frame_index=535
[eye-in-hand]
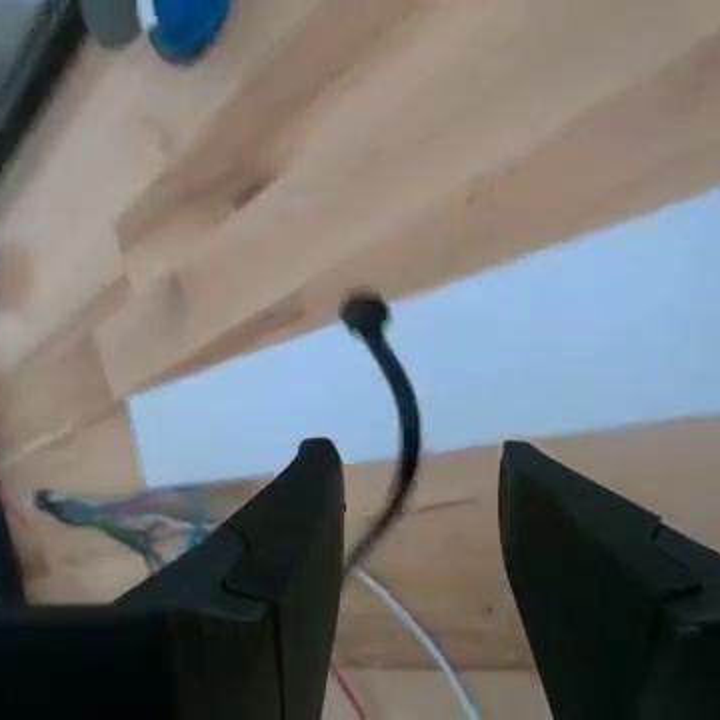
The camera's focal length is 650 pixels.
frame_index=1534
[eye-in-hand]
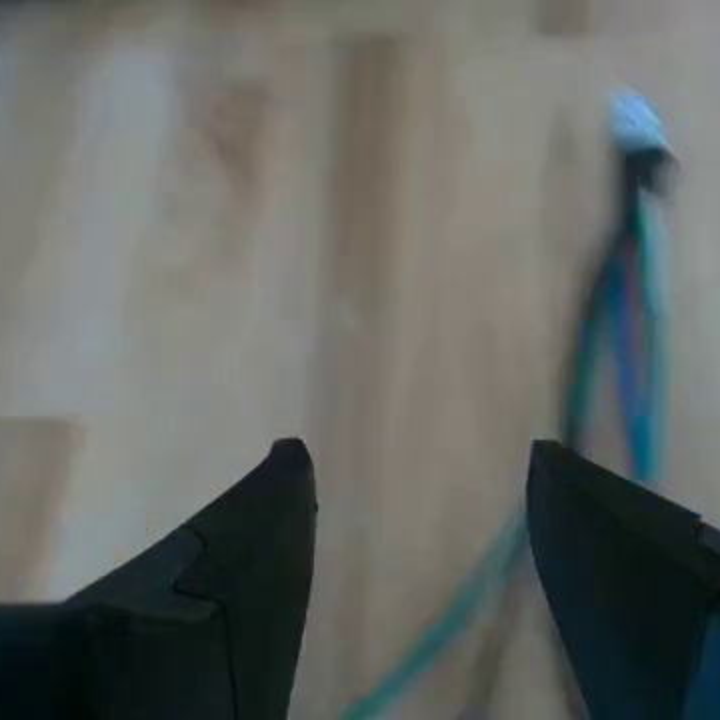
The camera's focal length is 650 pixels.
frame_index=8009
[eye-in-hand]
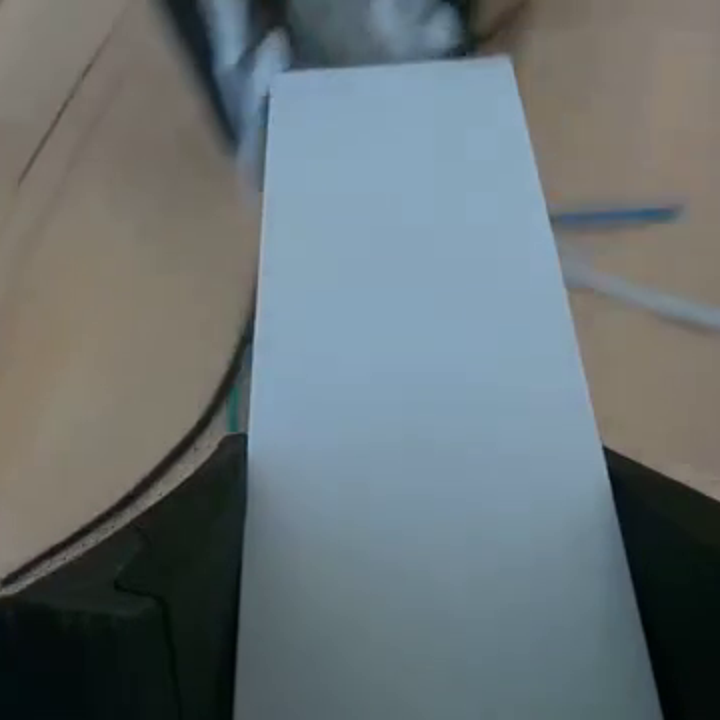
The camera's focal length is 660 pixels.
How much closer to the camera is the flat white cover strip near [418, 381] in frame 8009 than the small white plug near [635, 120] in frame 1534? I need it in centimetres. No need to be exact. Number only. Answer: 10
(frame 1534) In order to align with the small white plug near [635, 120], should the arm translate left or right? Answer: right
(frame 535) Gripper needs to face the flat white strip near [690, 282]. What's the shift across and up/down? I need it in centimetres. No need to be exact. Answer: right by 7, up by 2
